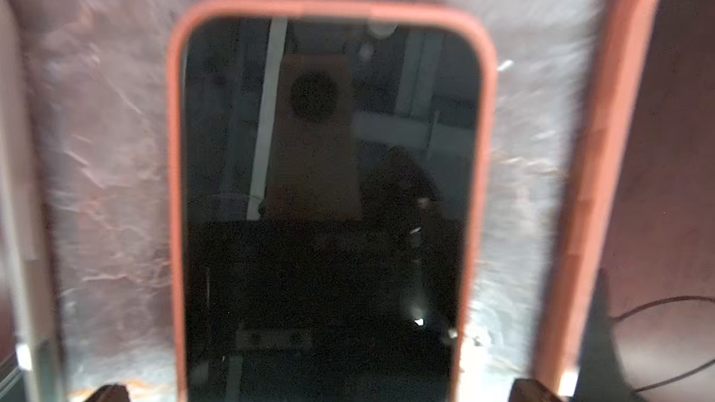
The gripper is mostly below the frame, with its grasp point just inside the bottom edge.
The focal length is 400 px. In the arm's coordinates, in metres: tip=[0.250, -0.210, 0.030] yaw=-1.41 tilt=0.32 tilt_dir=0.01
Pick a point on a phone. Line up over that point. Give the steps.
Phone: at (327, 223)
Going straight down, the gripper lands at: (317, 365)
Offset right in the picture ≈ 0.003 m
Offset up in the picture ≈ 0.038 m
Picture right, in the arm's axes = (cos(yaw), sin(yaw)) = (cos(-1.41), sin(-1.41)) = (0.160, -0.987)
Picture up, in the arm's axes = (-sin(yaw), cos(yaw)) = (0.987, 0.160)
Move = offset right × picture right + offset up × picture up = 0.003 × (0.160, -0.987) + 0.038 × (0.987, 0.160) = (0.038, 0.003) m
New position = tip + move = (0.250, -0.210) + (0.038, 0.003) = (0.288, -0.207) m
Length of the move = √(0.038² + 0.003²) = 0.038 m
Already lined up (within 0.02 m)? 0.038 ≥ 0.02, so no
